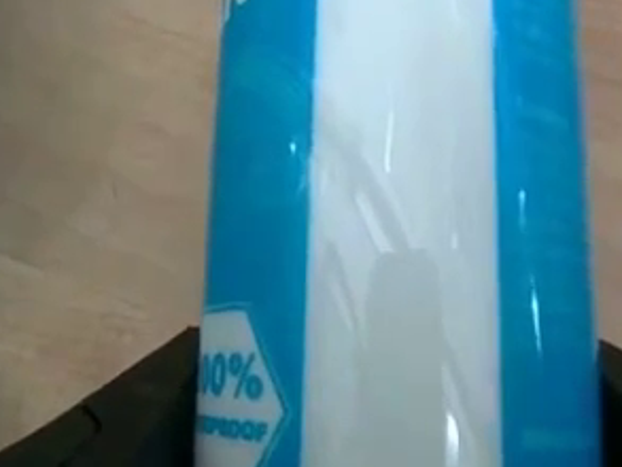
<question>Distance of the spot at x=334, y=421 from the lens, in inches? Return JSON.</question>
<answer>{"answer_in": 2.5}</answer>
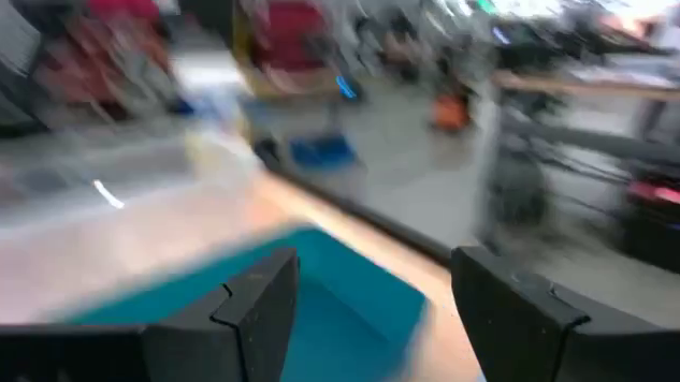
<question>Distance of the spot at x=246, y=279 from the lens, in inches? Return JSON.</question>
<answer>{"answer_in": 3.0}</answer>
